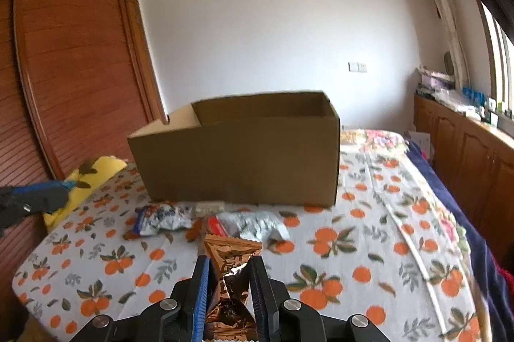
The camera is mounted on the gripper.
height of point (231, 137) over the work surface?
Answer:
About 0.102 meters.
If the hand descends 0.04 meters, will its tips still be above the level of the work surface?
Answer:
Yes.
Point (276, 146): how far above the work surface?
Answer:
About 0.088 meters.
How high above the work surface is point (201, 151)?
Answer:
About 0.087 meters.
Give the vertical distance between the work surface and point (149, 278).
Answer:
About 0.000 meters.
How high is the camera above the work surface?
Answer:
About 0.184 meters.
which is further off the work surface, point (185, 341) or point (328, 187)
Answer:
Point (185, 341).
